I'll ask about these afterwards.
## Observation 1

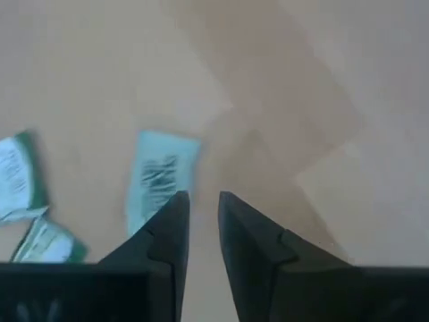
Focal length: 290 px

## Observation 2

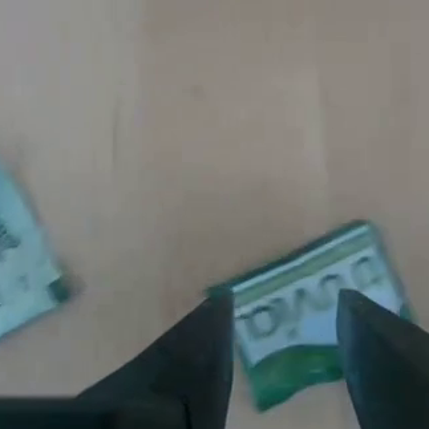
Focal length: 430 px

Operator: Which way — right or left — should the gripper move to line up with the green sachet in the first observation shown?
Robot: left
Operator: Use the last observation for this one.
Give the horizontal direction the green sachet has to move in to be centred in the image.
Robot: left
